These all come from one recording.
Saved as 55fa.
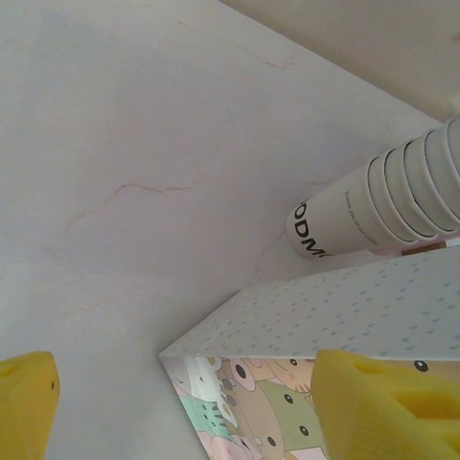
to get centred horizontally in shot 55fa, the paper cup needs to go left.
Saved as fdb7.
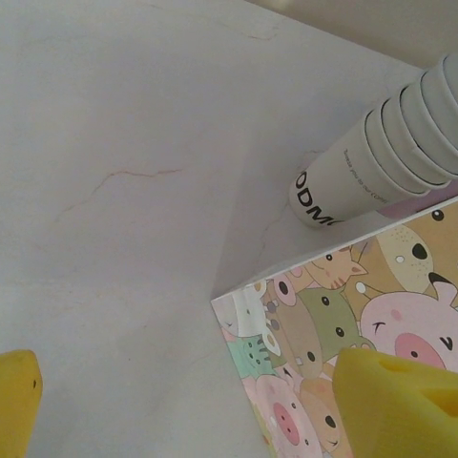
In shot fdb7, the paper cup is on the right.
